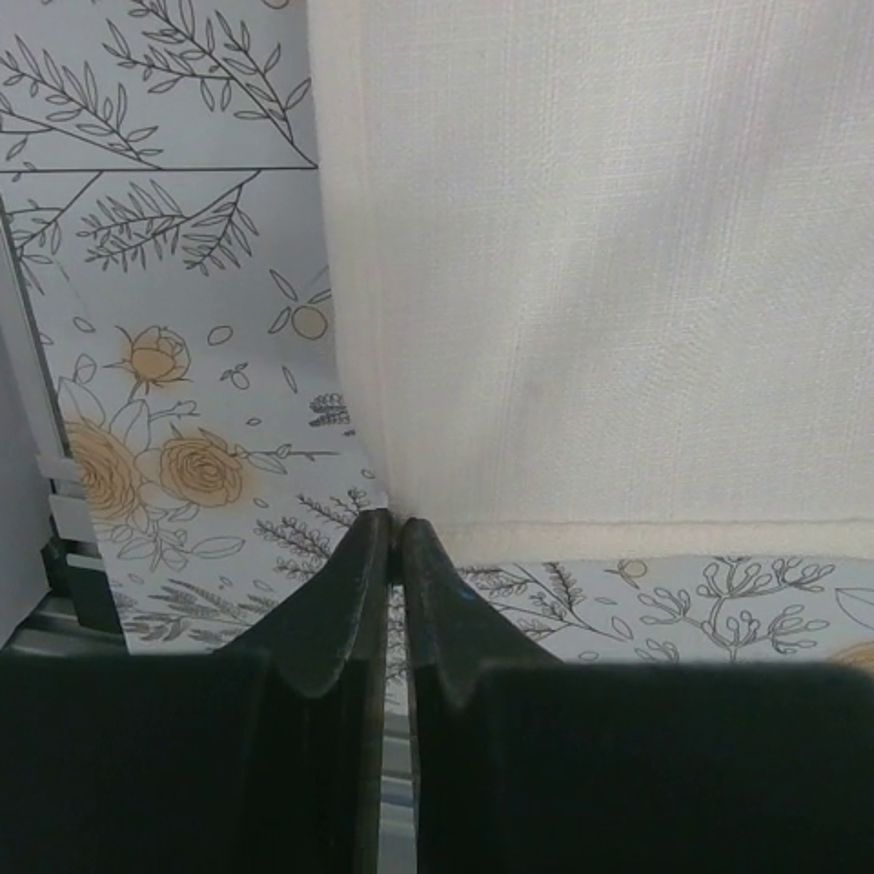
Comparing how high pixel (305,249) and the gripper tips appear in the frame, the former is higher.
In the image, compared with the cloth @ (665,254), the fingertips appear lower.
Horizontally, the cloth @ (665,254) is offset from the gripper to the right.
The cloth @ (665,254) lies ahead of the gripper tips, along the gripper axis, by 0.028 m.
